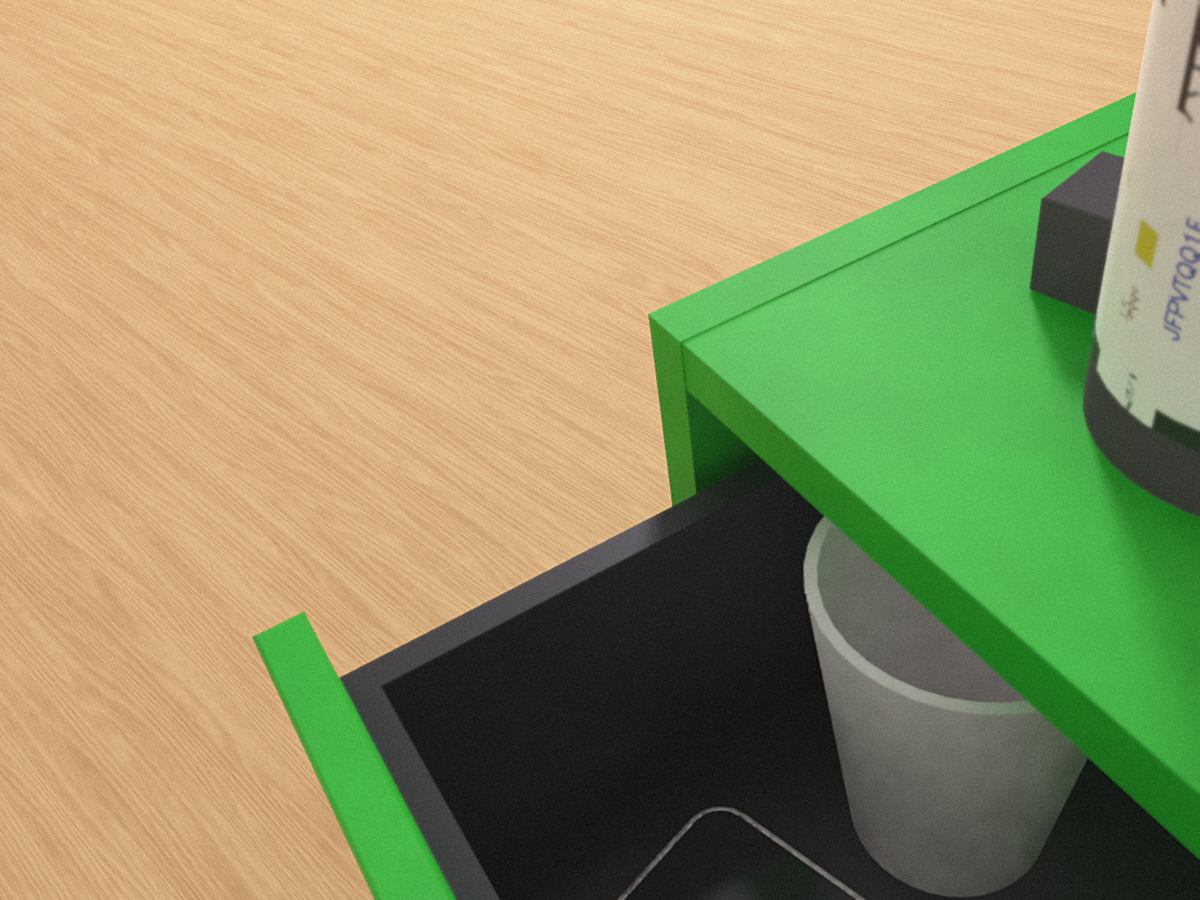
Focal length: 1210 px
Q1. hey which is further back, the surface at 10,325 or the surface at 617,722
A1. The surface at 10,325

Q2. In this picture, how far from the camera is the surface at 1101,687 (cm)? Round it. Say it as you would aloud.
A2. Twenty centimetres

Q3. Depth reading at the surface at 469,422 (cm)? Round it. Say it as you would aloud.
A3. Seventy-four centimetres

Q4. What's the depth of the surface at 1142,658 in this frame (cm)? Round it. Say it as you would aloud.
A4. Twenty centimetres

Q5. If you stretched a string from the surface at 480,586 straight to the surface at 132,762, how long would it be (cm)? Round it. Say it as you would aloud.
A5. Nineteen centimetres

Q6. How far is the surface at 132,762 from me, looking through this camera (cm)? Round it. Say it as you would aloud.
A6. Fifty-eight centimetres

